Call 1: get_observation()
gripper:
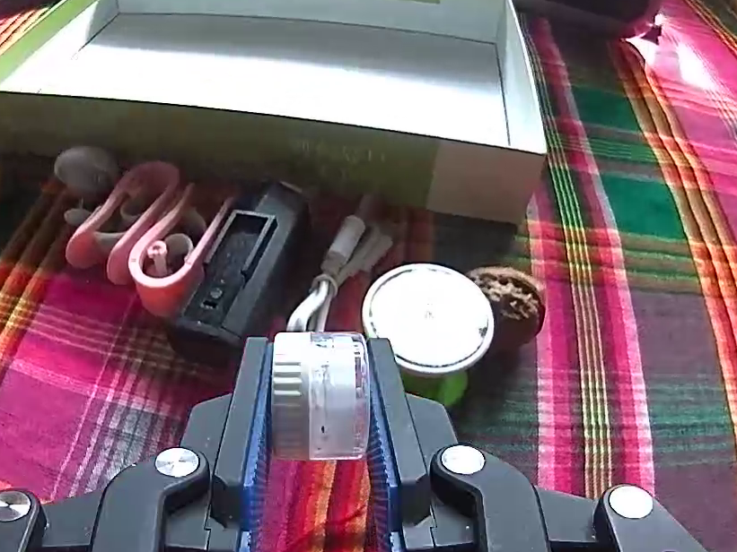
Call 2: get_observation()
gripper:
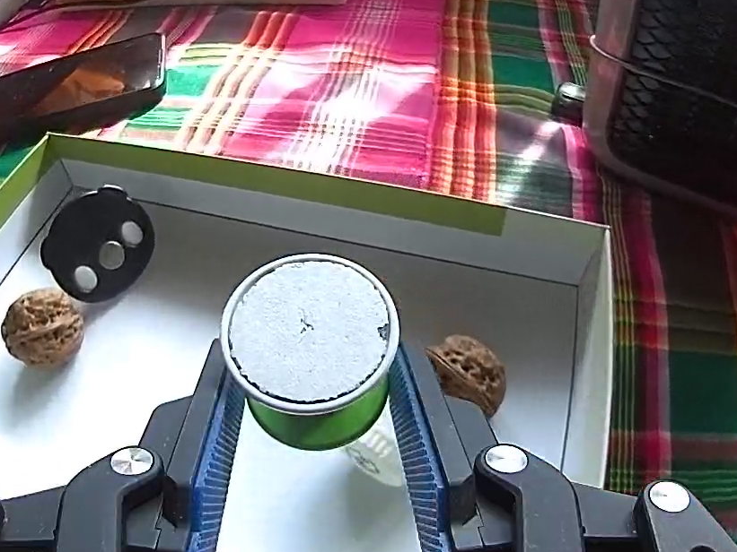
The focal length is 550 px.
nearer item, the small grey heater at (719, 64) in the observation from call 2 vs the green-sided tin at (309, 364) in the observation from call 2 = The green-sided tin.
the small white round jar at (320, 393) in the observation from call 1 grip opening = 2 centimeters.
